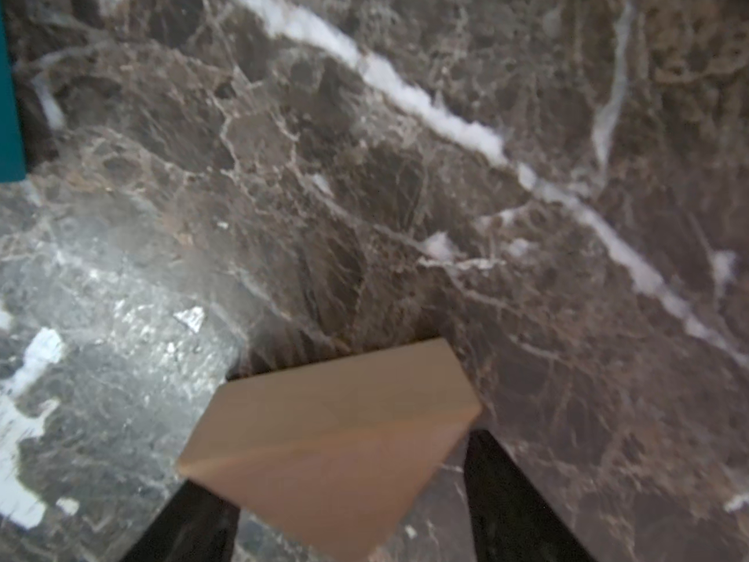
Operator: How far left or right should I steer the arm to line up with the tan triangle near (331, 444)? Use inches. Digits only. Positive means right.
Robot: -0.2
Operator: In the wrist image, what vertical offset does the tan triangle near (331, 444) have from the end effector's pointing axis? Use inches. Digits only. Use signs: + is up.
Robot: 0.8
